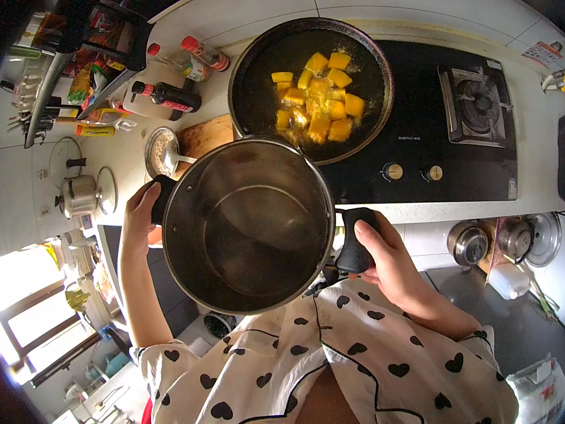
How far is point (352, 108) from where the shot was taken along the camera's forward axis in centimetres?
34.5

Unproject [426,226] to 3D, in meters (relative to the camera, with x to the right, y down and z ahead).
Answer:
(0.891, 0.094, 1.129)

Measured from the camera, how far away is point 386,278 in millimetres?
202

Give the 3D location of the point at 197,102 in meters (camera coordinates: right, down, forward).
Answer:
(-0.269, -0.337, 0.577)

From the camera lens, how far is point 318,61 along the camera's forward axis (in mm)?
339

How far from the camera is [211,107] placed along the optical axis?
1.898 feet

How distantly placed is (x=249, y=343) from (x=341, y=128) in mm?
369

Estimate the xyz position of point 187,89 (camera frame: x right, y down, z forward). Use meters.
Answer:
(-0.307, -0.383, 0.558)

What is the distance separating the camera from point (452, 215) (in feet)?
1.44

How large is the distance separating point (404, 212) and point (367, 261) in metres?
0.33

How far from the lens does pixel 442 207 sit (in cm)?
44.6

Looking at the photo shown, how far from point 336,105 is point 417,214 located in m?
0.34

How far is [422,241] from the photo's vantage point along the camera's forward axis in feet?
3.64

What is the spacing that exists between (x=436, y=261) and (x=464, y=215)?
80.0 centimetres

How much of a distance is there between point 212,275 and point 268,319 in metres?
0.16

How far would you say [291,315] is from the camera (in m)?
0.33

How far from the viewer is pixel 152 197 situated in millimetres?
285
